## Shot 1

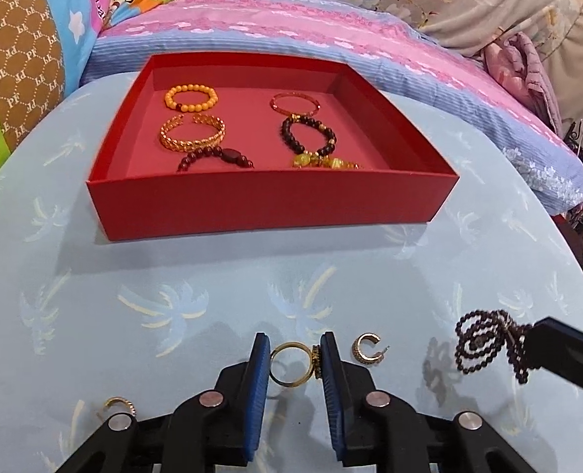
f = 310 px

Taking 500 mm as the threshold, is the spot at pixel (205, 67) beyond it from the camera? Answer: nope
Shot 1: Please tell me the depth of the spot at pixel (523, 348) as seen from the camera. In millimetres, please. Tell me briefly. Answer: 99 mm or so.
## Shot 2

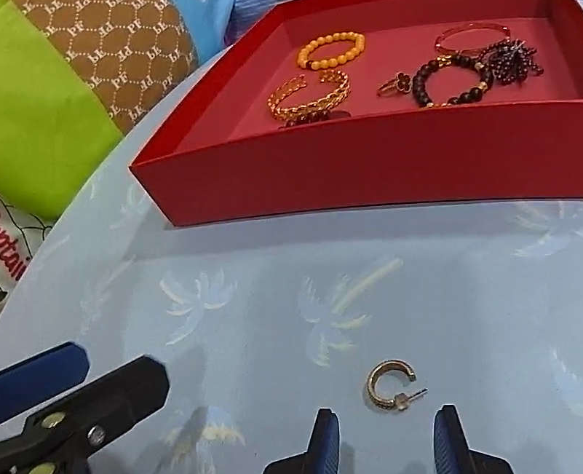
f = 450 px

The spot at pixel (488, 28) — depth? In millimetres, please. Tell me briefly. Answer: Somewhere near 314 mm.
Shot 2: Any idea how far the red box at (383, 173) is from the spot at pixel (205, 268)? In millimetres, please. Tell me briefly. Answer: Around 102 mm, point to point.
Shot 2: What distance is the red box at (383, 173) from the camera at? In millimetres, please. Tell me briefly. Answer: Estimated at 193 mm.
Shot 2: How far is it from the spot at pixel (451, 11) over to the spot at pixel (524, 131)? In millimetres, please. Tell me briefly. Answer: Around 241 mm.
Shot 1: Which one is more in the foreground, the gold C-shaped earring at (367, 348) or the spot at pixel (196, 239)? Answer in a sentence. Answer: The gold C-shaped earring at (367, 348) is closest.
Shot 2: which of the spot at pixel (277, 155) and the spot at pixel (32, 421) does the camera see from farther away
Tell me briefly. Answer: Probably the spot at pixel (277, 155).
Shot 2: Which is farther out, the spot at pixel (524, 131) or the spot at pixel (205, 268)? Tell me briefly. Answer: the spot at pixel (205, 268)
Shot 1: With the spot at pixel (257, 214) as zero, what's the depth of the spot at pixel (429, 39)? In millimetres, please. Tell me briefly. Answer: 805 mm.
